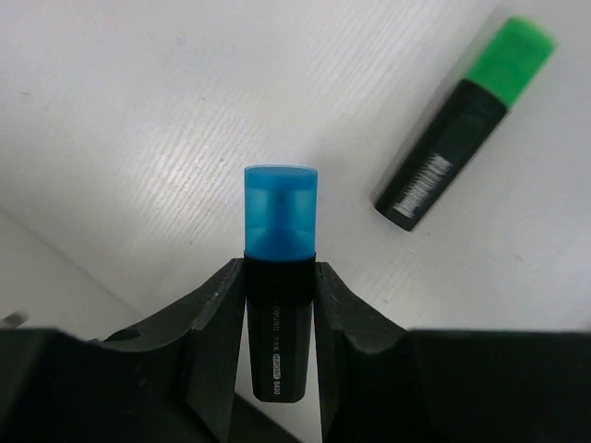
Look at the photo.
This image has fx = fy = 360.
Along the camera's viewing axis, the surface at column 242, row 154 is 7 inches out.
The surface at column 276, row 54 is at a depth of 7 inches.
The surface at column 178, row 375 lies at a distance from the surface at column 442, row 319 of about 7 inches.
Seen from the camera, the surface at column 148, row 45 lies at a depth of 7 inches.
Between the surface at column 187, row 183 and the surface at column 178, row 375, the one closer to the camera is the surface at column 178, row 375.
